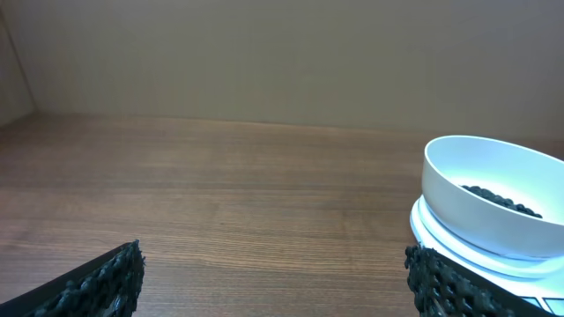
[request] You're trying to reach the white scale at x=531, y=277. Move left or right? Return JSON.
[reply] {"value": "right"}
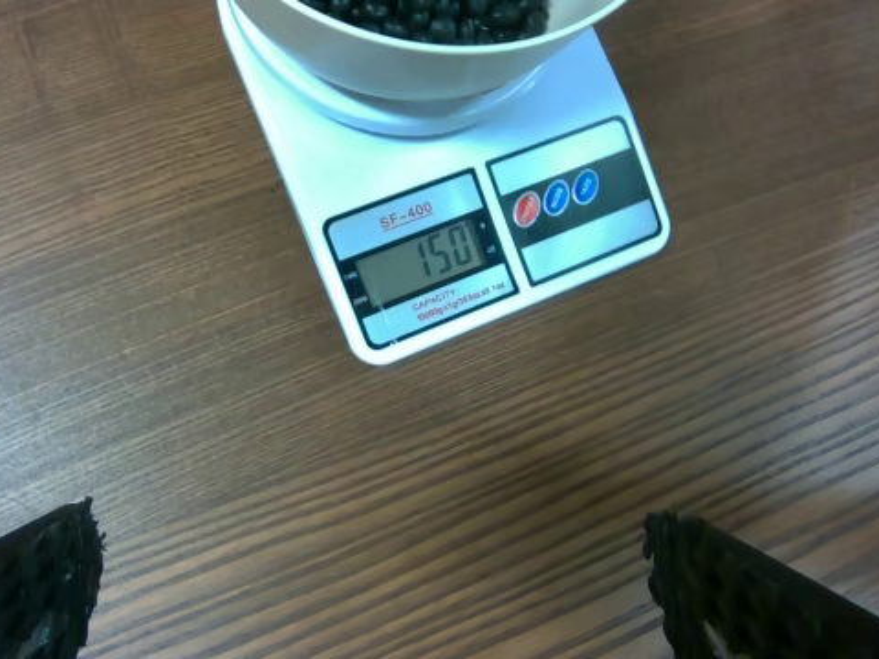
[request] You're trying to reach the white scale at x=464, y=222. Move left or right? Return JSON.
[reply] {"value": "right"}
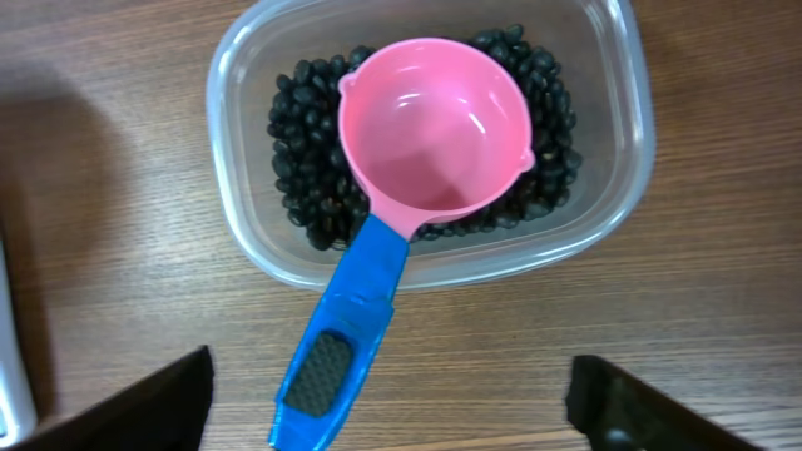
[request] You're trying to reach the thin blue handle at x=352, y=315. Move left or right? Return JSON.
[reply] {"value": "left"}
